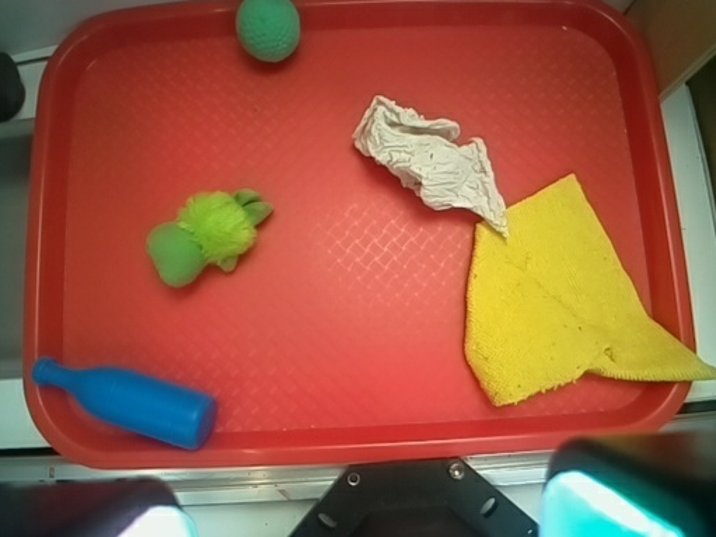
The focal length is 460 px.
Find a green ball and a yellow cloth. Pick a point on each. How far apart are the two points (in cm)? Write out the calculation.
Green ball: at (268, 24), depth ~ 31.3 cm
Yellow cloth: at (558, 297), depth ~ 31.9 cm
Difference across the image ~ 27.8 cm
Depth difference = 31.9 - 31.3 = 0.6 cm
Straight-line distance = sqrt(difference across the image**2 + depth difference**2) = sqrt(27.8**2 + 0.6**2) = 27.8 cm
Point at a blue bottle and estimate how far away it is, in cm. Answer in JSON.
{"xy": [128, 401], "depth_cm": 28.6}
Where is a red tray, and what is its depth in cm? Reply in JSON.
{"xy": [355, 384], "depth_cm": 31.9}
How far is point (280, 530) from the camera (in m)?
0.312
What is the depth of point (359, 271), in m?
0.325
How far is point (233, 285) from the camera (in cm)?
32.4
